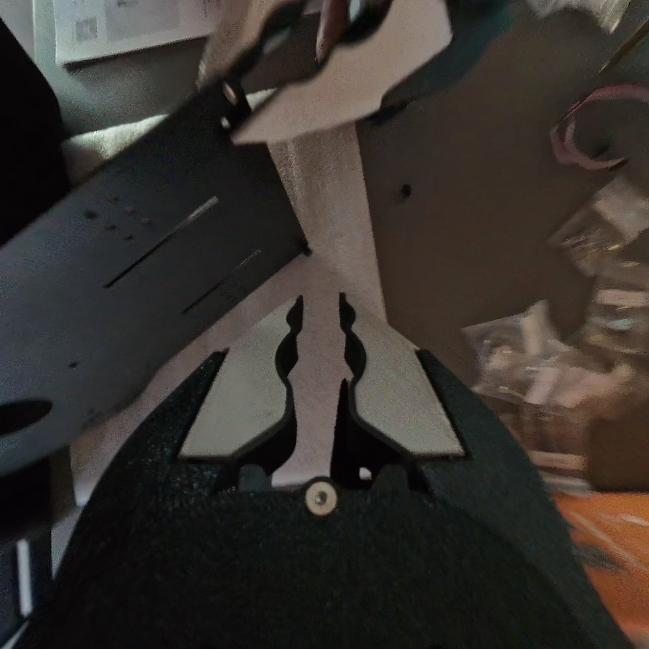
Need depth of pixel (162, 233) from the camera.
12.3 cm
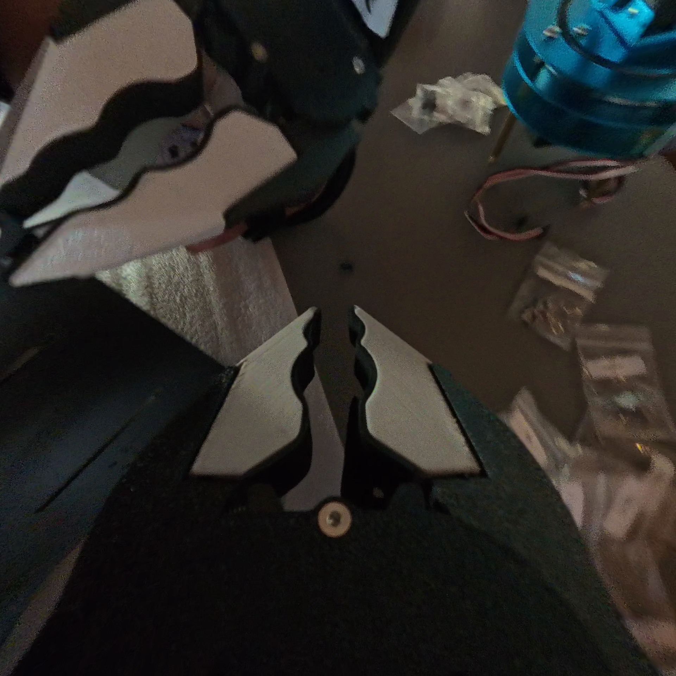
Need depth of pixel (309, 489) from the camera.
16.2 cm
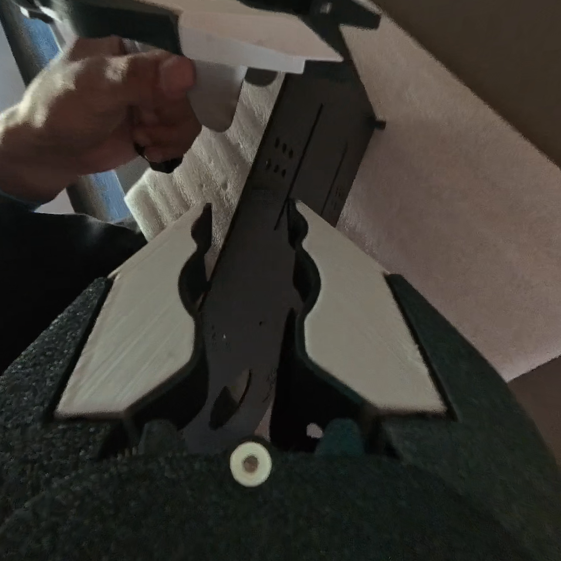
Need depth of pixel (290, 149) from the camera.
16.1 cm
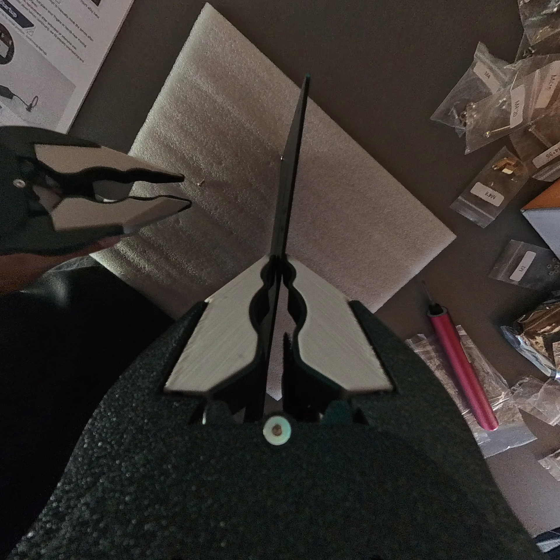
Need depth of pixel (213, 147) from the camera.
23.7 cm
